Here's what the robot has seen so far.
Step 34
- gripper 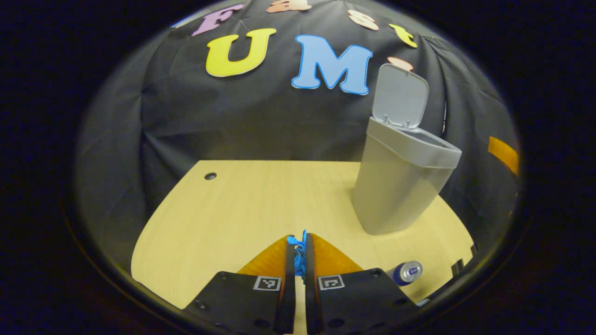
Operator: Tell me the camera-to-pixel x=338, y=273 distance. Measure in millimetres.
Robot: 60
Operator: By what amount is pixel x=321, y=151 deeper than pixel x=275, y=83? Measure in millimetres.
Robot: 163
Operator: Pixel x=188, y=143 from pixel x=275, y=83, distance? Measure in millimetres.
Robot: 387
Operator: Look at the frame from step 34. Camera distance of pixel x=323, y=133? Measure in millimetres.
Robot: 469
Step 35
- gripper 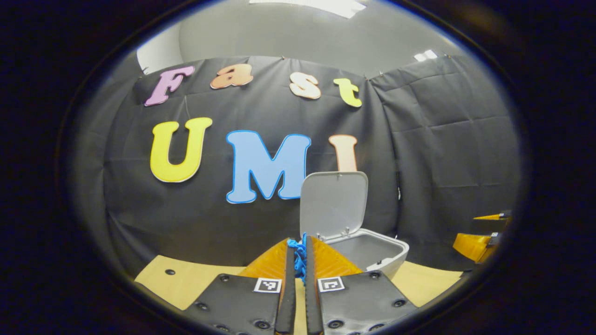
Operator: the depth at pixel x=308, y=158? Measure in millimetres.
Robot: 687
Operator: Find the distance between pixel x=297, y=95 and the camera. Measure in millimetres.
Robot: 690
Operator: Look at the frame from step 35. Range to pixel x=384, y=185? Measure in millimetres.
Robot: 794
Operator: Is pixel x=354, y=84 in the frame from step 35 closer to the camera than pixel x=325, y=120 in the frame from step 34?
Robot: Nope.
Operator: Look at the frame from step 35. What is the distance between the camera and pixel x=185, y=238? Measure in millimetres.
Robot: 450
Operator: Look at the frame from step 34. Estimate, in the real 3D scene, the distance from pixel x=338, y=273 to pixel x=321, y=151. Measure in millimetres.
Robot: 484
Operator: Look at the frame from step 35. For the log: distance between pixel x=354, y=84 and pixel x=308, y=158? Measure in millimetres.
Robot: 757
